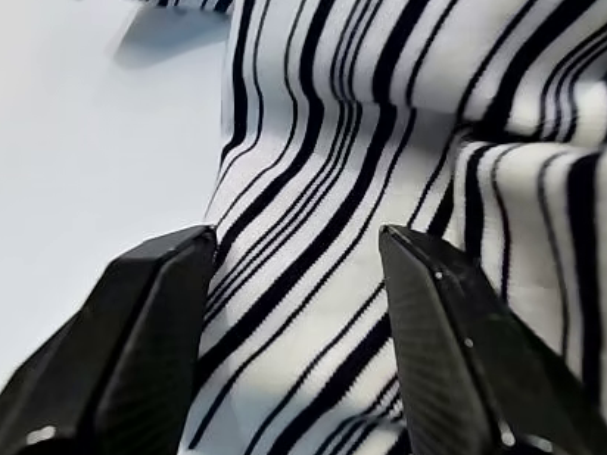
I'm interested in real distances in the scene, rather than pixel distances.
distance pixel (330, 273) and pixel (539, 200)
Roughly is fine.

about 5 cm

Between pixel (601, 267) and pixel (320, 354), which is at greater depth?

pixel (320, 354)

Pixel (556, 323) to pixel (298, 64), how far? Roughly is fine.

about 9 cm

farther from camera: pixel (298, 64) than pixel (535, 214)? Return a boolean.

true

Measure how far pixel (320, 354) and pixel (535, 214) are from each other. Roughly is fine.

about 5 cm

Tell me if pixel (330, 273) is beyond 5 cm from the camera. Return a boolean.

true

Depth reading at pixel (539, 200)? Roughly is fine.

about 8 cm

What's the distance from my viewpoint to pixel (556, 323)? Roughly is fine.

about 8 cm

